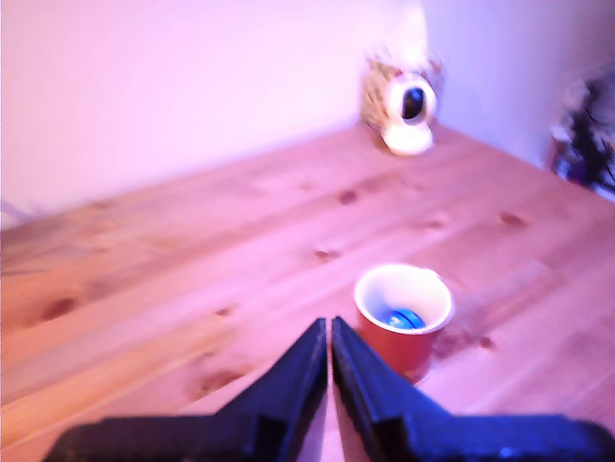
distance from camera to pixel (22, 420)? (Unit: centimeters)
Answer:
38.6 cm
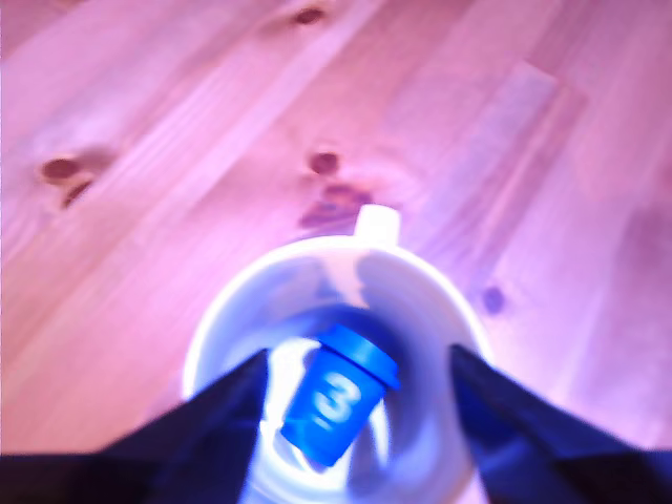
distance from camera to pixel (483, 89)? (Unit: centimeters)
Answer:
27.9 cm
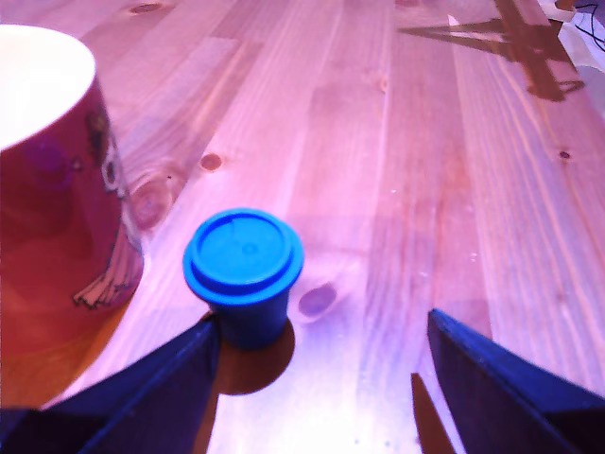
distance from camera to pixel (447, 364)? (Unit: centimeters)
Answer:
11.0 cm
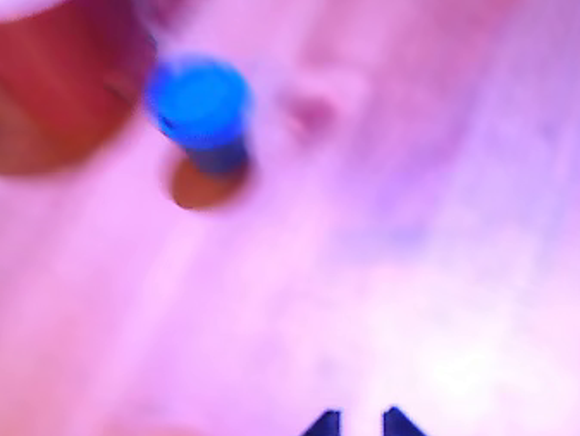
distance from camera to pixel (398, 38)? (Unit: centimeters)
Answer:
32.1 cm
